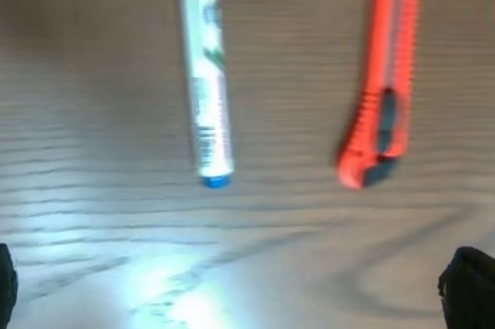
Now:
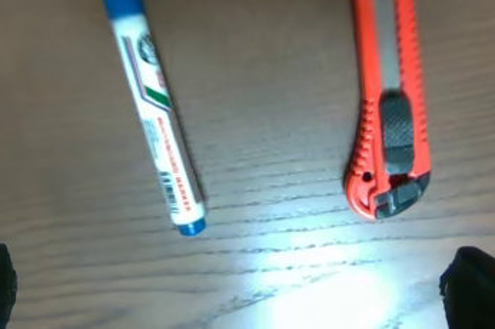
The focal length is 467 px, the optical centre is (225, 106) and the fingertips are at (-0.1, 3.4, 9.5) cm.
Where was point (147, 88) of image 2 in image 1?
[205, 48]
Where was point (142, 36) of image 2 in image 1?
[211, 2]
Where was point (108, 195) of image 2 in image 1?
[135, 143]
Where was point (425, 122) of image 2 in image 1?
[408, 116]
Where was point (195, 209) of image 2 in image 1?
[228, 164]
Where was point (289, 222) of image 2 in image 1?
[287, 185]
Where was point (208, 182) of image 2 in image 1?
[235, 141]
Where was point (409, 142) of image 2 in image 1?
[390, 130]
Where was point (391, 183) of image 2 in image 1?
[376, 161]
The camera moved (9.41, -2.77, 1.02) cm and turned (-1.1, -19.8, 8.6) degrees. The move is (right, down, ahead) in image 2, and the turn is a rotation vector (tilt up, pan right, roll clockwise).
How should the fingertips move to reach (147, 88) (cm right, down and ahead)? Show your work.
Same point in image 1: (205, 48)
Lens distortion: small
Without the rotation = (205, 48) rotated by (1.1, 19.8, -8.6) degrees = (361, 27)
Parallax in x = 361 - 147 = 214 px
Pixels from centre = 361 - 225 = 136 px
Depth = (focal length * move right - pixels from centre * move ahead) / parallax = (467 * 9.41 - 136 * 1.02) / 214 = (4394.47 - 138.72) / 214 = 4255.75 / 214 = 19.9 cm
Right of the camera = (x - centre x) * depth / focal length = (147 - 225) * 19.9 / 467 = -3.3 cm
Down from the camera = (y - centre y) * depth / focal length = (88 - 106) * 19.9 / 467 = -0.8 cm
Offset = (right, down, depth) - fingertips = (-3.3, -0.8, 19.9) - (-0.1, 3.4, 9.5) = (-3.2, -4.2, 10.4) cm
Between the fingers? no
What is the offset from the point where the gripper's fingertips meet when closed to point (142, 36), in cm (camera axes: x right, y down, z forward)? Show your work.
Same point in image 1: (211, 2)
Lens distortion: small
Without the rotation = (211, 2) rotated by (1.1, 19.8, -8.6) degrees = (360, -22)
Parallax in x = 360 - 142 = 218 px
Pixels from centre = 360 - 225 = 135 px
Depth = (focal length * move right - pixels from centre * move ahead) / parallax = (467 * 9.41 - 135 * 1.02) / 218 = (4394.47 - 137.7) / 218 = 4256.77 / 218 = 19.5 cm
Right of the camera = (x - centre x) * depth / focal length = (142 - 225) * 19.5 / 467 = -3.5 cm
Down from the camera = (y - centre y) * depth / focal length = (36 - 106) * 19.5 / 467 = -2.9 cm
Offset = (right, down, depth) - fingertips = (-3.5, -2.9, 19.5) - (-0.1, 3.4, 9.5) = (-3.4, -6.3, 10.0) cm
Between the fingers? no
